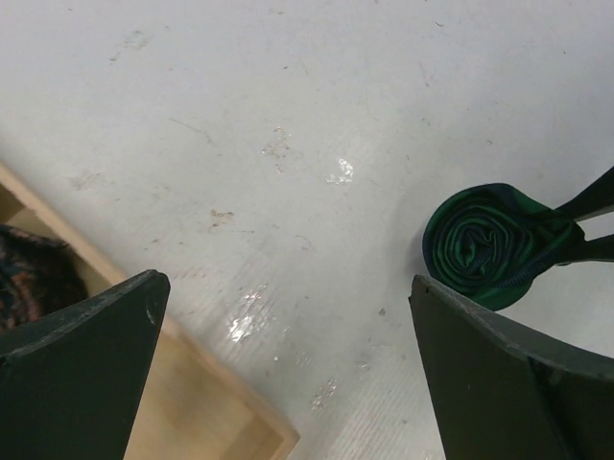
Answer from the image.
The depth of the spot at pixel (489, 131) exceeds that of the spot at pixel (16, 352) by 26 cm.
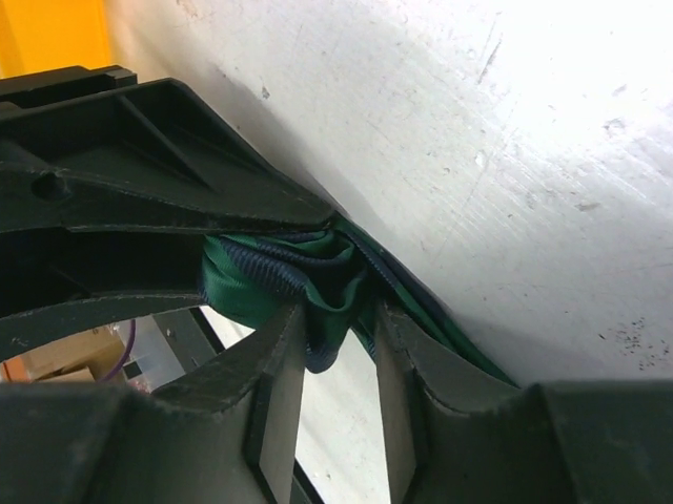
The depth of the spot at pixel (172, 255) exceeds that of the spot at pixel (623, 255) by 8 cm.
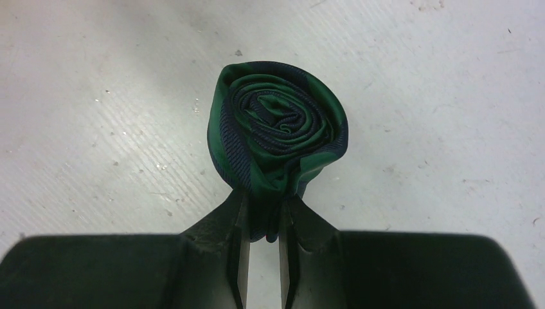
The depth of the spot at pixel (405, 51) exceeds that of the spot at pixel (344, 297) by 17 cm.
